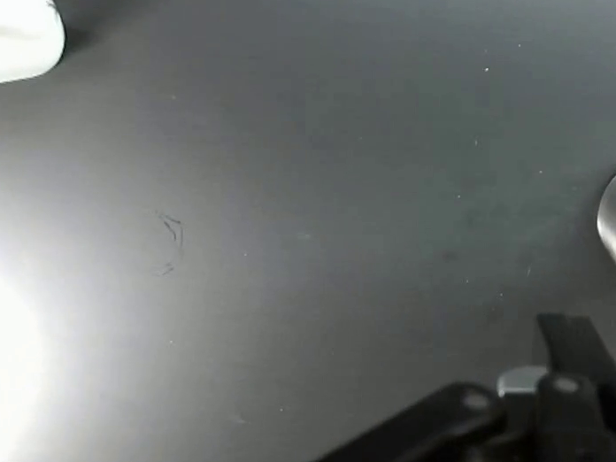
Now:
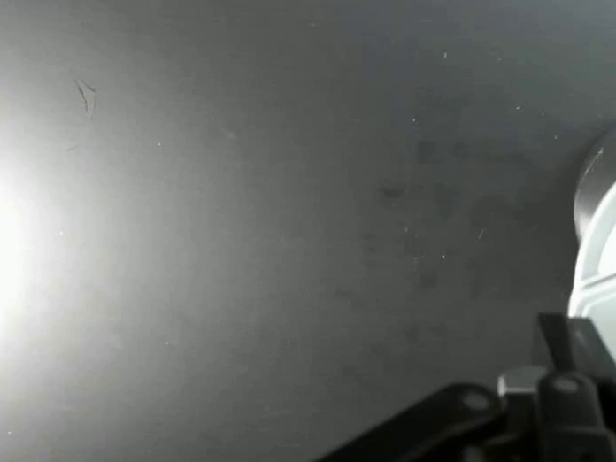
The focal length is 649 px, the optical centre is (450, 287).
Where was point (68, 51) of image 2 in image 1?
[150, 195]
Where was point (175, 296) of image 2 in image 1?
[281, 370]
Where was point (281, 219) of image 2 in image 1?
[361, 293]
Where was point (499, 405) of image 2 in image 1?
on the gripper
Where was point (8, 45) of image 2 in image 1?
[93, 200]
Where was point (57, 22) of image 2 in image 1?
[136, 173]
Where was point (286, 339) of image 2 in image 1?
[382, 384]
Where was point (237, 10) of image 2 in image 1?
[294, 137]
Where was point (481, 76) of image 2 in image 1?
[506, 153]
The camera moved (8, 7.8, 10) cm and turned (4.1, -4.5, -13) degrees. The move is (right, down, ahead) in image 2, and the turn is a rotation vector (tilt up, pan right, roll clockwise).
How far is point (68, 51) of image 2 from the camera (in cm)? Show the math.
Match in image 1: (150, 195)
Lens distortion: small
Corrected for the turn = (150, 195) rotated by (-4.1, 4.5, 13) degrees = (234, 187)
Disparity in x = 234 - 68 = 166 px
Pixels from centre = 234 - 450 = -216 px
Depth = (focal length * move right - pixels from centre * move ahead) / disparity = (649 * 8 - (-216) * 10) / 166 = (5192 - (-2160)) / 166 = 7352 / 166 = 44.3 cm
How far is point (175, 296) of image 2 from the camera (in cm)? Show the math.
Match in image 1: (281, 370)
Lens distortion: small
Corrected for the turn = (281, 370) rotated by (-4.1, 4.5, 13) degrees = (313, 381)
Disparity in x = 313 - 175 = 138 px
Pixels from centre = 313 - 450 = -137 px
Depth = (focal length * move right - pixels from centre * move ahead) / disparity = (649 * 8 - (-137) * 10) / 138 = (5192 - (-1370)) / 138 = 6562 / 138 = 47.6 cm
